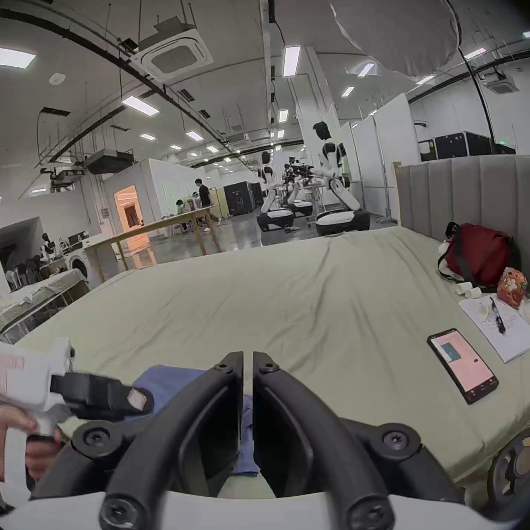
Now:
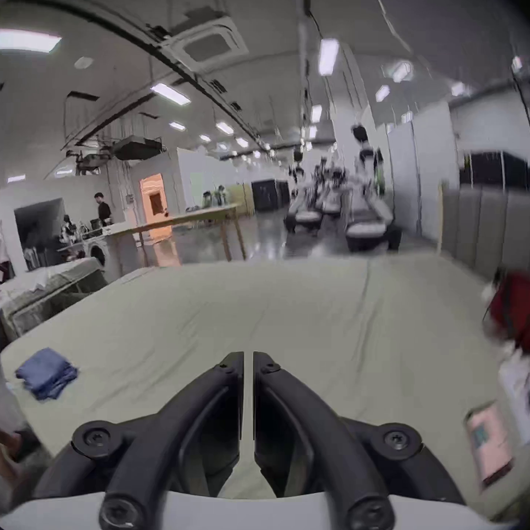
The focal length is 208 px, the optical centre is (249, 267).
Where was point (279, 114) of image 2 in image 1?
[247, 119]
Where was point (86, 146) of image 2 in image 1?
[59, 162]
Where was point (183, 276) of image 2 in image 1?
[162, 273]
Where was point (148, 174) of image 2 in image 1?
[122, 186]
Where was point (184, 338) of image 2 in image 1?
[165, 314]
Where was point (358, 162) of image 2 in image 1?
[321, 156]
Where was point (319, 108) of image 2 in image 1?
[285, 110]
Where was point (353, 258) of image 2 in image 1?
[320, 238]
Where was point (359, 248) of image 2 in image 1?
[328, 233]
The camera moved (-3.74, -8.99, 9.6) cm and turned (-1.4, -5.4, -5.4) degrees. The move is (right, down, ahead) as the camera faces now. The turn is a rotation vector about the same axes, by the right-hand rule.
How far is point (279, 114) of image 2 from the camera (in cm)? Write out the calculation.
Same point in image 1: (247, 119)
Lens distortion: too large to triangulate
Depth by eye ≈ 699.1 cm
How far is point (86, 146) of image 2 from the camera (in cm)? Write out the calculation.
Same point in image 1: (59, 162)
Lens distortion: too large to triangulate
Depth by eye ≈ 494.4 cm
